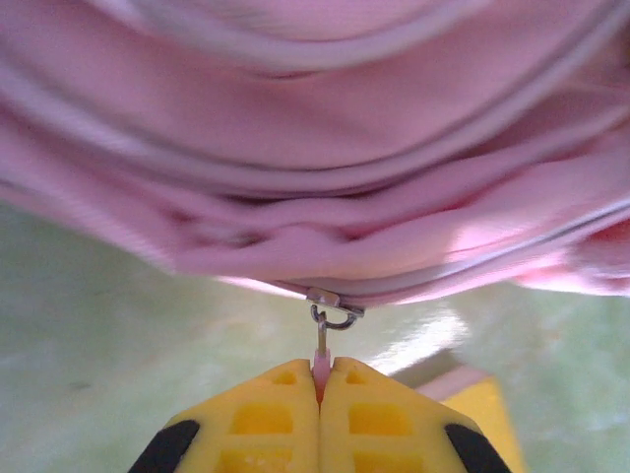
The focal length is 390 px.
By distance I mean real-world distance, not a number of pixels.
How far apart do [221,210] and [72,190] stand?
0.03 m

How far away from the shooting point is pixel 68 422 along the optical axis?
0.12m

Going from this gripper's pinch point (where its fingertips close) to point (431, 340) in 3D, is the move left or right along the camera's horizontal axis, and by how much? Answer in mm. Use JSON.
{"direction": "right", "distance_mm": 44}

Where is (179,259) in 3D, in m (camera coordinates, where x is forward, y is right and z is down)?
(0.099, -0.035, 0.006)

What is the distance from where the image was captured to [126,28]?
0.08 m

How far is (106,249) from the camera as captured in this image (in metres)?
0.12

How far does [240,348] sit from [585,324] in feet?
0.48

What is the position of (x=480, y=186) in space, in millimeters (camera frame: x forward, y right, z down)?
(107, 46, -14)

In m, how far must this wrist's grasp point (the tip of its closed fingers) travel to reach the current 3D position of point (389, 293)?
0.03

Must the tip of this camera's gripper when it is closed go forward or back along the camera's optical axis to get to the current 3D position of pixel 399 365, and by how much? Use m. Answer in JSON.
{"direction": "forward", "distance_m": 0.050}

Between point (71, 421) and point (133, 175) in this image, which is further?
point (71, 421)

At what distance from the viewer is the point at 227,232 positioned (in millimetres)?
102

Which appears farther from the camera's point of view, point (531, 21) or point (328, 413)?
point (531, 21)

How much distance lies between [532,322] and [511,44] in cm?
11.0

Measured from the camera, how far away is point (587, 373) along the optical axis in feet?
0.55

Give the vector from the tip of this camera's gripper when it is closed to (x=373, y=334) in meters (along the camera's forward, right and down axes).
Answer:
(0.047, 0.020, 0.006)

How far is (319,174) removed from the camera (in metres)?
0.11

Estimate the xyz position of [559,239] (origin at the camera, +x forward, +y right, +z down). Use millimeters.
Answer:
(100, 64, 1)

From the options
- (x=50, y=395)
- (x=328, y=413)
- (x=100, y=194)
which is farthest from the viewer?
(x=50, y=395)

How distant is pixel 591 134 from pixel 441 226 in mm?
52

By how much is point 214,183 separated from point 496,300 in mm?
118

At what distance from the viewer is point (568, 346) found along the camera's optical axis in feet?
0.54

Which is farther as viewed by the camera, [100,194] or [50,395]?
[50,395]

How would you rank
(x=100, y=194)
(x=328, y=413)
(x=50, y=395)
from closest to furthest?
(x=328, y=413) < (x=100, y=194) < (x=50, y=395)

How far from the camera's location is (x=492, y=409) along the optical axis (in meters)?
0.14

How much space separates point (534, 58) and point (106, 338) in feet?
0.49

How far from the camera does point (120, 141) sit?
89mm
